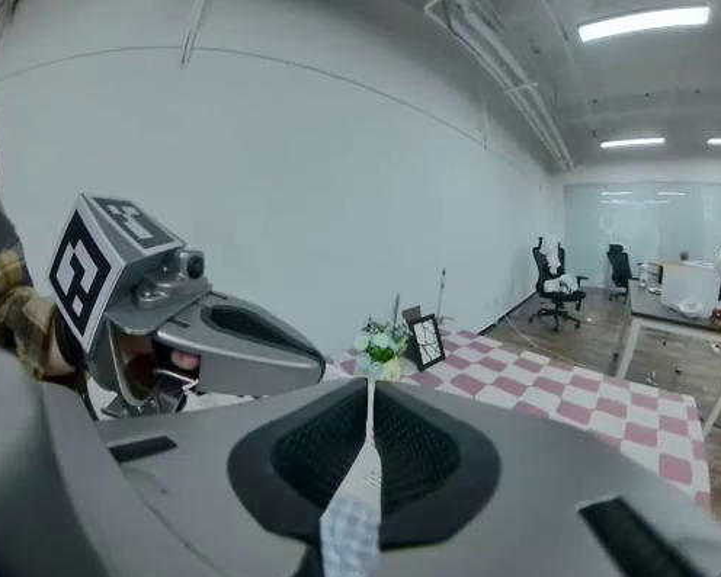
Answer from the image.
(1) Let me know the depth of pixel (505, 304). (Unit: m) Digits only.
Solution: 2.491
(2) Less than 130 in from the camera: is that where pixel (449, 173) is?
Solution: yep
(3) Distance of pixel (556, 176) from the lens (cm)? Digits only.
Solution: 322.9
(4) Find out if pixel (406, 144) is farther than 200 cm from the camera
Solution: nope
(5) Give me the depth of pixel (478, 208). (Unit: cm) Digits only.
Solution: 185.0
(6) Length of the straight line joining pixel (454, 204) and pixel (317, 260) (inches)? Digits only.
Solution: 49.3
